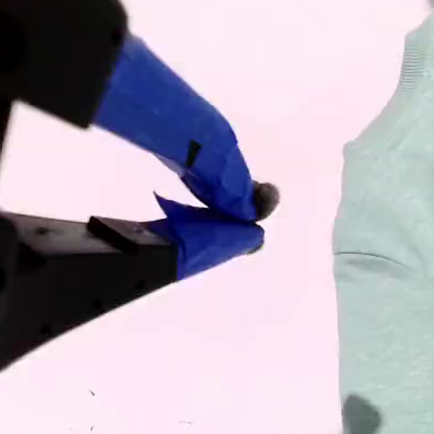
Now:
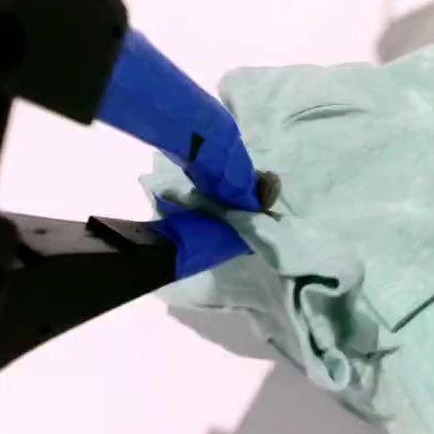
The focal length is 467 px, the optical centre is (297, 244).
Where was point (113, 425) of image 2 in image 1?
[250, 307]
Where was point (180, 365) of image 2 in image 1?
[311, 255]
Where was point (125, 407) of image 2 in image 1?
[260, 292]
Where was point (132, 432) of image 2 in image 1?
[269, 310]
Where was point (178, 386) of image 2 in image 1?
[311, 271]
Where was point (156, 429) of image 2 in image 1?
[292, 305]
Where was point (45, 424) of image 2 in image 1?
[183, 315]
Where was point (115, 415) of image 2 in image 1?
[251, 300]
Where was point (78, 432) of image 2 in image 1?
[216, 316]
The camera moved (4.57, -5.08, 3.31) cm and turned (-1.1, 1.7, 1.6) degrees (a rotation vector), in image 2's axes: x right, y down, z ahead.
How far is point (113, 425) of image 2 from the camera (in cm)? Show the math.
Same point in image 1: (250, 307)
Lens distortion: too large to triangulate
Depth ≈ 19.4 cm
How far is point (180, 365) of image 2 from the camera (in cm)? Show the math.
Same point in image 1: (311, 255)
Lens distortion: too large to triangulate
Depth ≈ 18.5 cm
